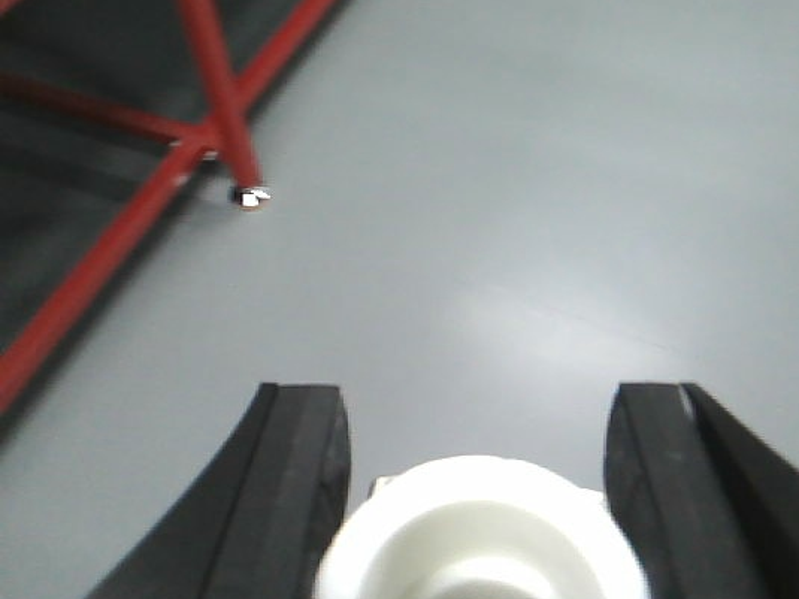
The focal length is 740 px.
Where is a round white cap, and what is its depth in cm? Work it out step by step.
Location: (486, 537)
Opposite edges: (336, 537), (625, 537)
Apparent size = 625 − 336 = 289 px
True size ≈ 3.9 cm
Depth = focal length × true size ÷ apparent size = 740 × 3.9 ÷ 289 = 10.0 cm
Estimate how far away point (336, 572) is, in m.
0.10
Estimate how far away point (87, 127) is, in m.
1.67
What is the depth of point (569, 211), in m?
1.55
